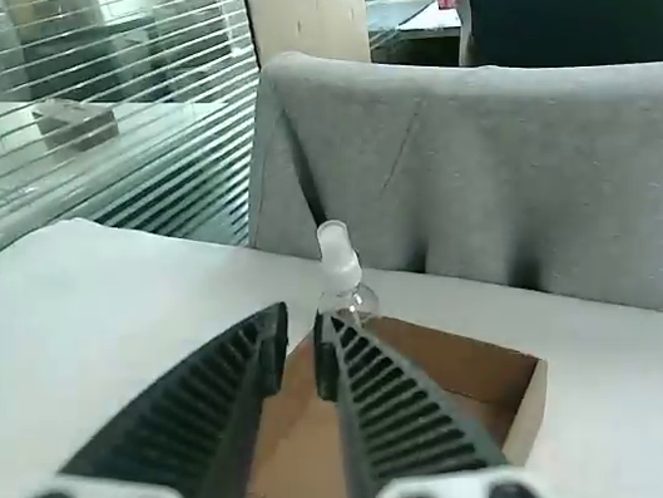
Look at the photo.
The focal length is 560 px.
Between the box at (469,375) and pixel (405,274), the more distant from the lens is pixel (405,274).
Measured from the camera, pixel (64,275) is 61.7 centimetres away.
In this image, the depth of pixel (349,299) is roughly 35.2 centimetres.
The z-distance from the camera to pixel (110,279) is 59.7 centimetres.
